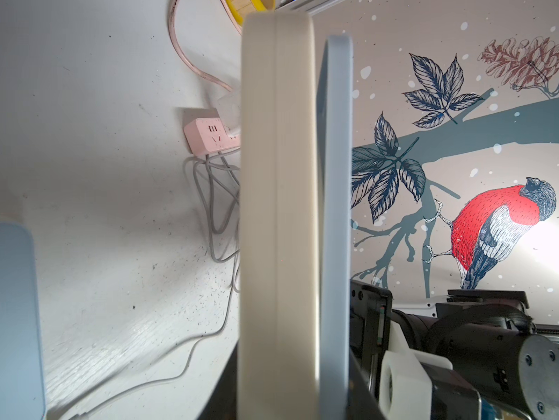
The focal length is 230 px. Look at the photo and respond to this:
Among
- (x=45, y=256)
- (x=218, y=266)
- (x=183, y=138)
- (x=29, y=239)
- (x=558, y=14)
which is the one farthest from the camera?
(x=558, y=14)

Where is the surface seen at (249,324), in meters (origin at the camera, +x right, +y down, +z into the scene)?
(-0.007, 0.026, 0.057)

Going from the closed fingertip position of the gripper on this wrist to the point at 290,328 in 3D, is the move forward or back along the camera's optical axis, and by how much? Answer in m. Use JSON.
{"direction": "back", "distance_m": 0.039}

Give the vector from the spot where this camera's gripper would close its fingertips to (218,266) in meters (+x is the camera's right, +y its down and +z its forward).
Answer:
(-0.094, 0.032, 0.267)

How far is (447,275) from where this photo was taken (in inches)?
29.56

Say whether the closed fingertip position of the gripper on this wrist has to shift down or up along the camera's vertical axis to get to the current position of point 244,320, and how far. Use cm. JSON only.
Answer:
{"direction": "up", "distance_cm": 2.4}

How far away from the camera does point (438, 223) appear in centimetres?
72.6

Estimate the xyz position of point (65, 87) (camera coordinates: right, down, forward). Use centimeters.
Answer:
(-18.5, -9.9, 20.6)

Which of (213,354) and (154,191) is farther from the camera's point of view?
(213,354)

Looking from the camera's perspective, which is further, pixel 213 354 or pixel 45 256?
pixel 213 354

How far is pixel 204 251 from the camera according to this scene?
13.37 inches

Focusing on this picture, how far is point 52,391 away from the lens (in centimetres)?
18.3

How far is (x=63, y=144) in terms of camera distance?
202 mm

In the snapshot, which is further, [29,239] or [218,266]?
[218,266]

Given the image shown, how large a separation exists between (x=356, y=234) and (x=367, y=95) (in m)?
0.430

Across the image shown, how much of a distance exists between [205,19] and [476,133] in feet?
2.360

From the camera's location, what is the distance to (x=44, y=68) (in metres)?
0.194

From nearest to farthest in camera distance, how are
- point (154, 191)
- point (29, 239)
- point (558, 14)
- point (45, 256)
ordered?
point (29, 239)
point (45, 256)
point (154, 191)
point (558, 14)

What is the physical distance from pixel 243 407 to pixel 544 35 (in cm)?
91.5

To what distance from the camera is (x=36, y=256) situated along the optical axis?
0.181m

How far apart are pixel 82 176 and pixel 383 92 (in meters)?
0.756

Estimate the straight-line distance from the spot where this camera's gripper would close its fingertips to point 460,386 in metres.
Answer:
0.113

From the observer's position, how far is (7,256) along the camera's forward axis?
0.476 feet

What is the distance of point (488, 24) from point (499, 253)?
580mm

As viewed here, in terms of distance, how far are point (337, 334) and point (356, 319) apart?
16.8 centimetres

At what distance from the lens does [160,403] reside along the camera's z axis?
0.260 meters

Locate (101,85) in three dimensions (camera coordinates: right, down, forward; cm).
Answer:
(-17.5, -11.5, 23.4)
